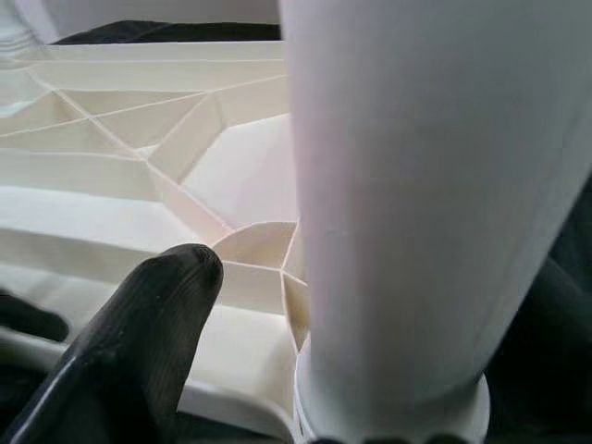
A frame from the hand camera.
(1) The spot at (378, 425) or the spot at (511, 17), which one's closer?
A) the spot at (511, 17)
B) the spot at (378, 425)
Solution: A
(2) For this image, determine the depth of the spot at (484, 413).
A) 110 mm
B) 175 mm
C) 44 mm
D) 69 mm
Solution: D
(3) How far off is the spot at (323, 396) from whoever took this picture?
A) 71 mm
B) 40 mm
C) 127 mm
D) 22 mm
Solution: A
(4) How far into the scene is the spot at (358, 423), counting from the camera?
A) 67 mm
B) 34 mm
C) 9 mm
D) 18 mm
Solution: A
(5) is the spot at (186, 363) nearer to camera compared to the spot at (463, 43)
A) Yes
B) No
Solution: B
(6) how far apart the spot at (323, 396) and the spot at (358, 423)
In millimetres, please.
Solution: 8 mm
